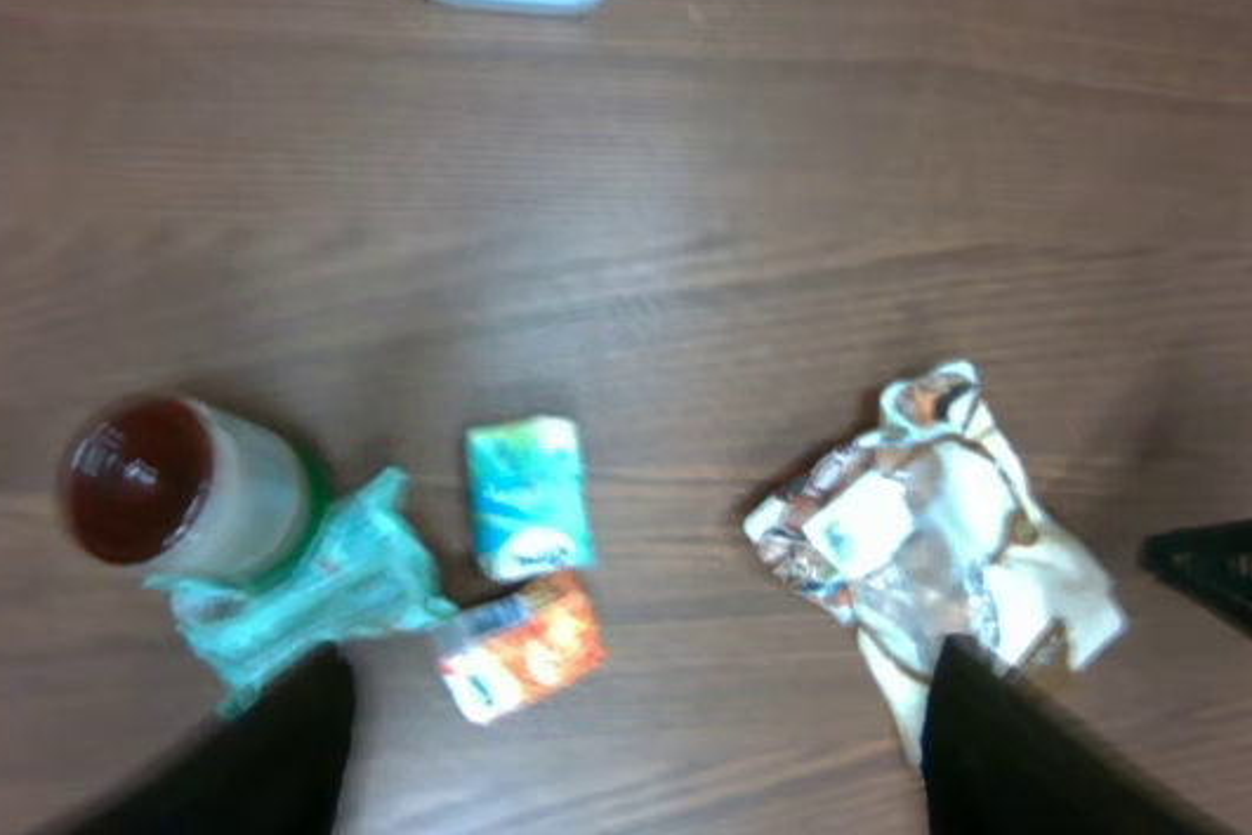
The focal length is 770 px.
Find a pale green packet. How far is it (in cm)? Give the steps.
Position in the image: (359, 590)
Edges: (191, 648), (420, 543)
Span in the image = √((420 - 191)² + (648 - 543)²) = 252 px
Actual span ≈ 10.9 cm
Depth = focal length · actual span / span in the image = 770 · 10.9 / 252 = 33.3 cm
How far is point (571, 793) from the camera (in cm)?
40.4
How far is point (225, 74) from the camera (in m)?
0.35
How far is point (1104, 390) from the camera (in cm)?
45.2
